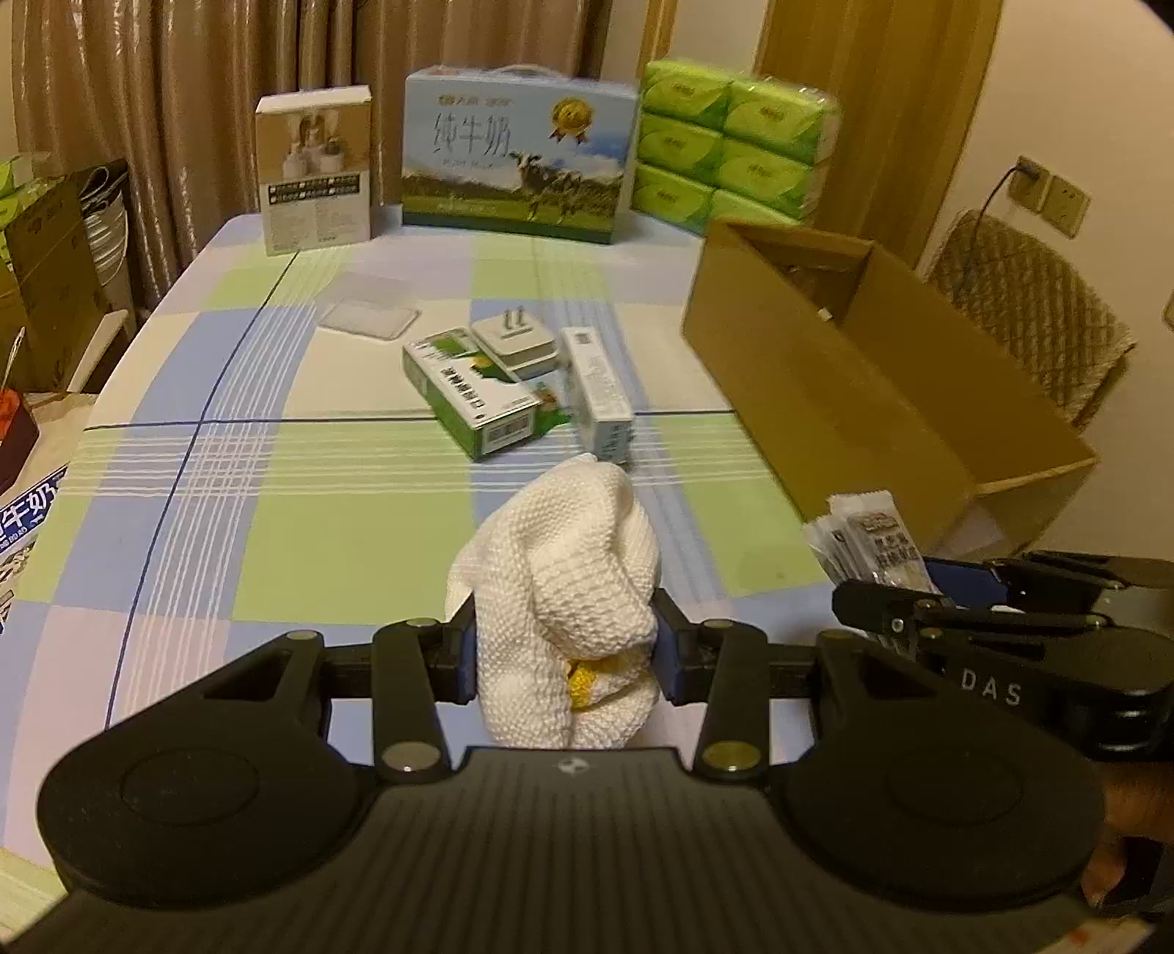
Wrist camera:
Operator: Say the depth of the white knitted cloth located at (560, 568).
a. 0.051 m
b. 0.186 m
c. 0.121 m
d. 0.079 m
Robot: c. 0.121 m
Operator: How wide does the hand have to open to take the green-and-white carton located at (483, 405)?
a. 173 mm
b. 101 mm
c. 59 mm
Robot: c. 59 mm
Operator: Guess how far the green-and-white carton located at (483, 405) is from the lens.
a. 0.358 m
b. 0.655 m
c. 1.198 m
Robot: a. 0.358 m
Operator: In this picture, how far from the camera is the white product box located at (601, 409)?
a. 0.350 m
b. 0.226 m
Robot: a. 0.350 m
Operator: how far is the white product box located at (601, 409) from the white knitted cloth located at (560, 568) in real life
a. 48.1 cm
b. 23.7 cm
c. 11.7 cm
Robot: b. 23.7 cm
